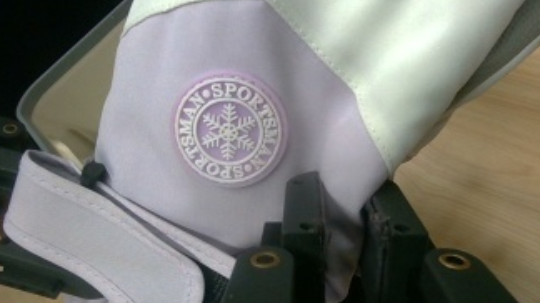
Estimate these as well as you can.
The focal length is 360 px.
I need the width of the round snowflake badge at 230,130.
About 28 millimetres
